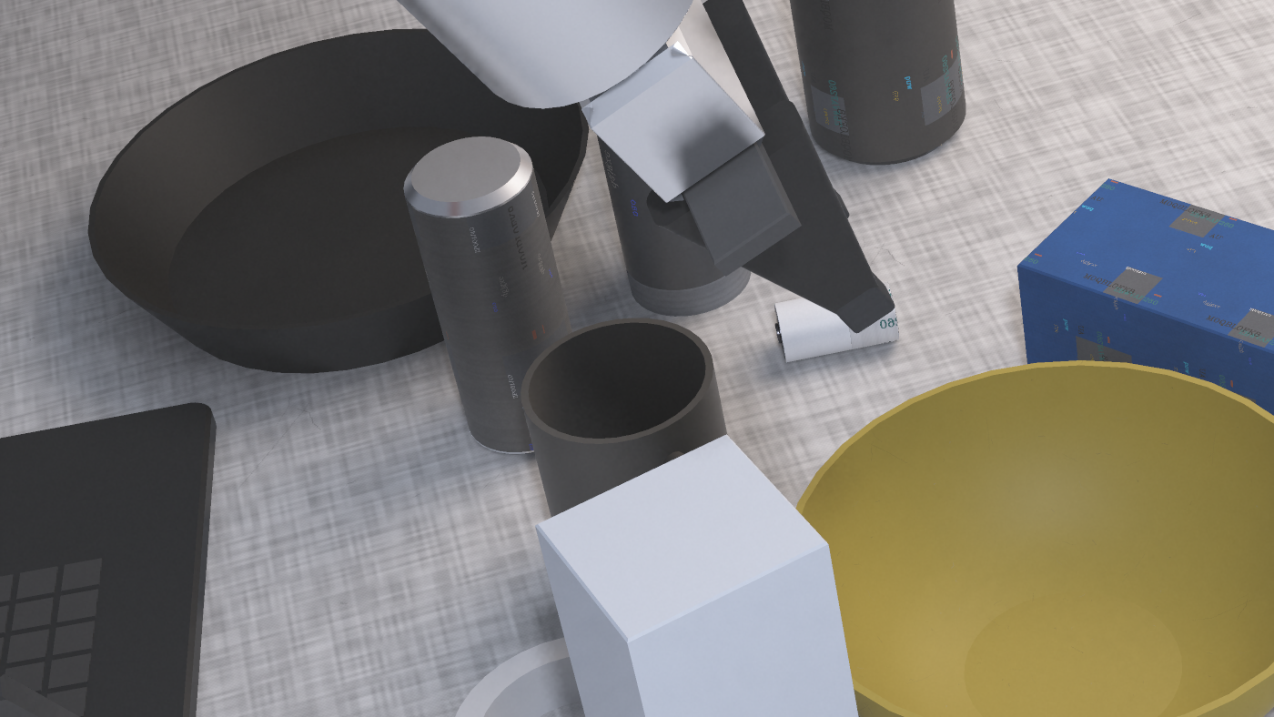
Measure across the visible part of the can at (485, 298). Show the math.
Real span ≈ 5.2 cm
Endpoints: (436, 312), (558, 279)
Apparent span = √((558 - 436)² + (312 - 279)²) = 126 px
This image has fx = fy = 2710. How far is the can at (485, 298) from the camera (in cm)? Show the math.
Depth = focal length · real span / apparent span = 2710 · 5.2 / 126 = 111.8 cm
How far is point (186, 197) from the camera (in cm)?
133.4
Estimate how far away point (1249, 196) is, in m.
1.21
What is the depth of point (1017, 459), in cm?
104.8
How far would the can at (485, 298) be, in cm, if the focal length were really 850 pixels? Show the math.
Depth = focal length · real span / apparent span = 850 · 5.2 / 126 = 35.1 cm
